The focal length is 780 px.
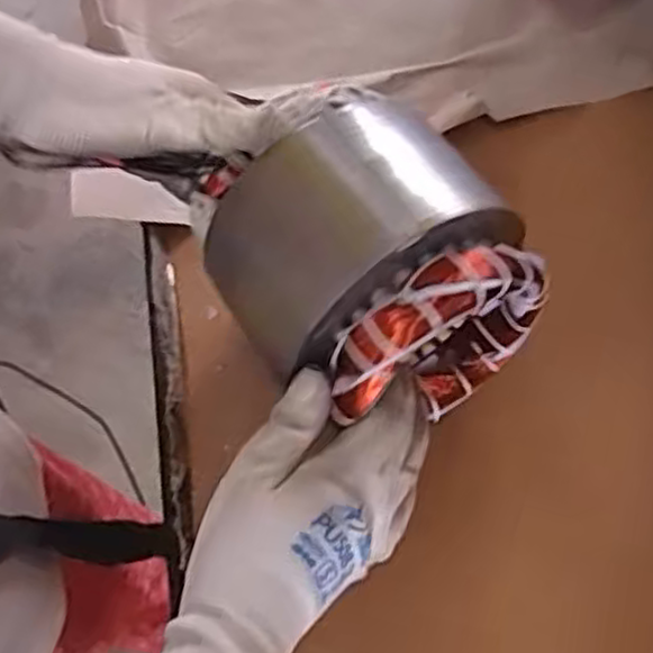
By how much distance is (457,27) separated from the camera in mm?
592

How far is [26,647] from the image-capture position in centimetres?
39.1

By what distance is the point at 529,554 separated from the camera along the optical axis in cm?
45.4

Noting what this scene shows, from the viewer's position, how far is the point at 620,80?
1.750 ft

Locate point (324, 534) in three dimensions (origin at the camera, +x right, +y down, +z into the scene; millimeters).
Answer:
(2, 87, 363)

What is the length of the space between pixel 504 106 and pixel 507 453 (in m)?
0.25

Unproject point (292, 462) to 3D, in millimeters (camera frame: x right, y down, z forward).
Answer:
(-12, 57, 370)

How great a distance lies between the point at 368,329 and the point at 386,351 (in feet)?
0.04

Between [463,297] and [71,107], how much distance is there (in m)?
0.20

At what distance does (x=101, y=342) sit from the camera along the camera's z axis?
1580 mm

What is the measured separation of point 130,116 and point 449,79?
0.28 meters

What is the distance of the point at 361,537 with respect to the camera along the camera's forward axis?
0.38 m

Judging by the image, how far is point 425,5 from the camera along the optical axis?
1.999 feet

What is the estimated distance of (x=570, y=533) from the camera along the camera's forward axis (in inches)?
17.85

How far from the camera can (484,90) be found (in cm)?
54.8

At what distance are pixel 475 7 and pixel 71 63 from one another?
13.92 inches

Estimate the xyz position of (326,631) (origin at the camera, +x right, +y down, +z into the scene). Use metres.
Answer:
(0.005, 0.154, 0.444)

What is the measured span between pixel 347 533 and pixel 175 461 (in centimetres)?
14.6
